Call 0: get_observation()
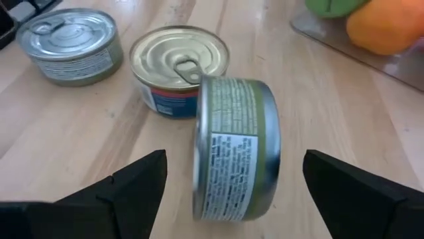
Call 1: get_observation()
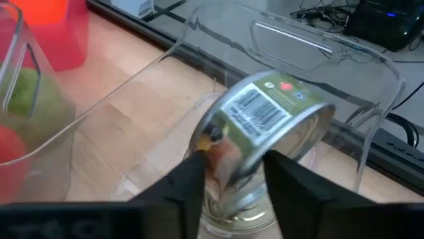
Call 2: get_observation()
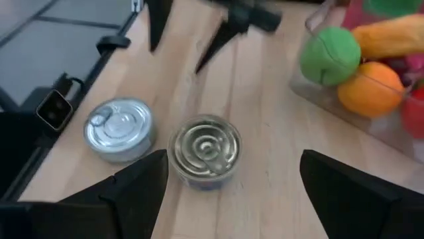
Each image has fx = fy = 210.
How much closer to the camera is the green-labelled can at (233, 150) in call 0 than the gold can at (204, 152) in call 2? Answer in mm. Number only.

142

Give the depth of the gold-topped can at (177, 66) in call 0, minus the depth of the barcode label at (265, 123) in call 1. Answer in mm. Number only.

84

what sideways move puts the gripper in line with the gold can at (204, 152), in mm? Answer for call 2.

left 20

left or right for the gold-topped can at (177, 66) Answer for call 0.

left

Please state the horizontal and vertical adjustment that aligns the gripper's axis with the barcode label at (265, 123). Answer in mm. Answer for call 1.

right 12 / up 22

